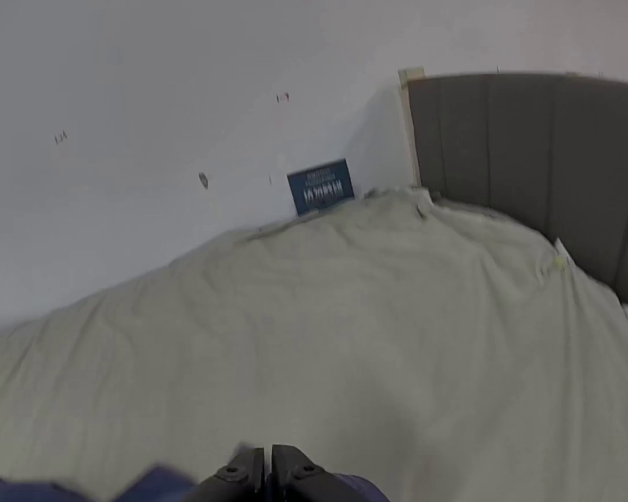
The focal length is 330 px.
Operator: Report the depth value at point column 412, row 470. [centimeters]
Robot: 24.4 cm.
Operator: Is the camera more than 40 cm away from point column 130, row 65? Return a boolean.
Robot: True
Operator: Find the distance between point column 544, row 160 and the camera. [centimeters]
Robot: 43.5 cm.
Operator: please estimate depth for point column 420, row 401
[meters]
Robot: 0.307 m.
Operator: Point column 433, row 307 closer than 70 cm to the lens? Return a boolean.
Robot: True
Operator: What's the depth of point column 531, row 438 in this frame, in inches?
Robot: 9.2 in.
